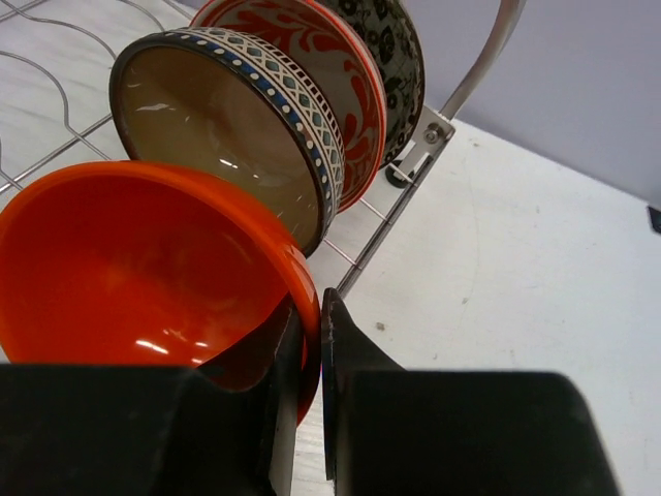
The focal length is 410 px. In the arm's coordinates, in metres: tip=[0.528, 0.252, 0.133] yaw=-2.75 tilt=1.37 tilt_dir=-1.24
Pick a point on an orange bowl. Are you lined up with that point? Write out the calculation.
Orange bowl: at (134, 269)
Spot straight below the gripper: (269, 361)
Error right in the picture ~ -0.070 m
Error up in the picture ~ 0.017 m
Picture right, in the arm's axes = (cos(yaw), sin(yaw)) = (cos(-2.75), sin(-2.75)) = (-0.924, -0.382)
Picture up, in the arm's axes = (-sin(yaw), cos(yaw)) = (0.382, -0.924)
Move = error right * picture right + error up * picture up = -0.070 * (-0.924, -0.382) + 0.017 * (0.382, -0.924) = (0.071, 0.011) m
Target = tip + move = (0.528, 0.252) + (0.071, 0.011) = (0.599, 0.263) m
Distance to move = sqrt(0.071**2 + 0.011**2) = 0.072 m
Lined up (within 0.02 m)? 0.072 >= 0.02, so no
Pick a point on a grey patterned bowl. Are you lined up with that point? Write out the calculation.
Grey patterned bowl: at (398, 52)
Spot straight below the gripper: (269, 361)
Error right in the picture ~ 0.029 m
Error up in the picture ~ 0.111 m
Picture right, in the arm's axes = (cos(yaw), sin(yaw)) = (cos(-2.75), sin(-2.75)) = (-0.924, -0.382)
Picture up, in the arm's axes = (-sin(yaw), cos(yaw)) = (0.382, -0.924)
Move = error right * picture right + error up * picture up = 0.029 * (-0.924, -0.382) + 0.111 * (0.382, -0.924) = (0.016, -0.114) m
Target = tip + move = (0.528, 0.252) + (0.016, -0.114) = (0.544, 0.138) m
Distance to move = sqrt(0.016**2 + (-0.114)**2) = 0.115 m
Lined up (within 0.02 m)? 0.115 >= 0.02, so no
